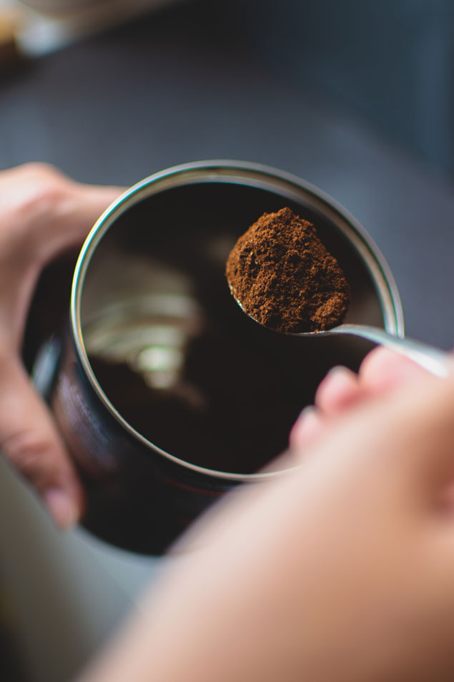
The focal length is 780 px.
Prompt: whats closer to the camera the brown powder or the point at (x=390, y=548)
1. the point at (x=390, y=548)
2. the brown powder
Response: 1

Prompt: whats closer to the camera the stainless steel spoon near (x=394, y=343) or the point at (x=393, y=573)
1. the point at (x=393, y=573)
2. the stainless steel spoon near (x=394, y=343)
Response: 1

Prompt: whats closer to the camera the point at (x=274, y=285) or the point at (x=0, y=303)
1. the point at (x=0, y=303)
2. the point at (x=274, y=285)
Response: 2

